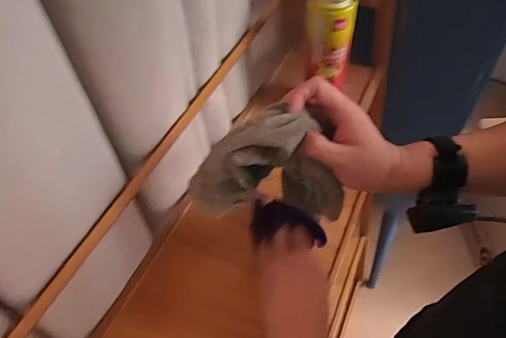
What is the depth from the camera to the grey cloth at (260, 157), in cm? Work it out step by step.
Opposite edges: (189, 190), (344, 190)
Actual size parallel to the image plane ~ 16.3 cm
Size in pixels = 344 - 189 = 155 px
Focal length ~ 400 px
Depth = focal length * actual size / size in pixels = 400 * 16.3 / 155 = 42.1 cm
